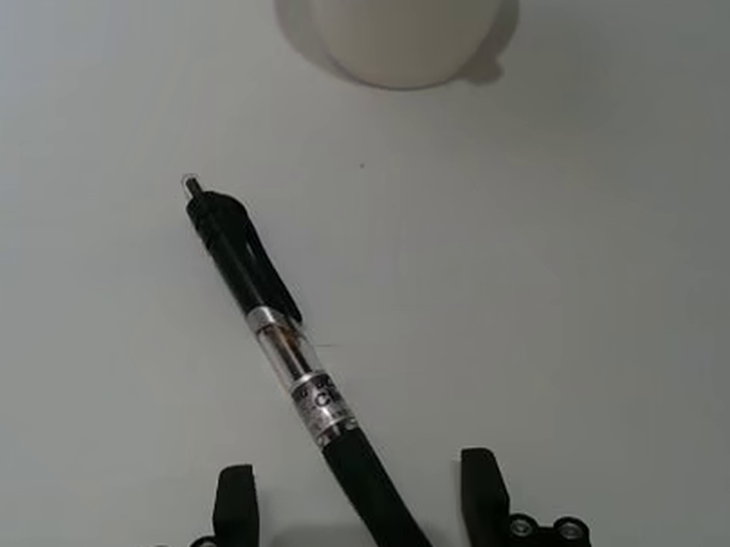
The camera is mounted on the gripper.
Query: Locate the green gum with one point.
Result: I'd need a view that shows the green gum, and this one doesn't.
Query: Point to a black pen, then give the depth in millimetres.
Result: (298, 378), 195 mm
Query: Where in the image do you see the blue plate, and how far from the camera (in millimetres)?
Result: I don't see any blue plate in this image.
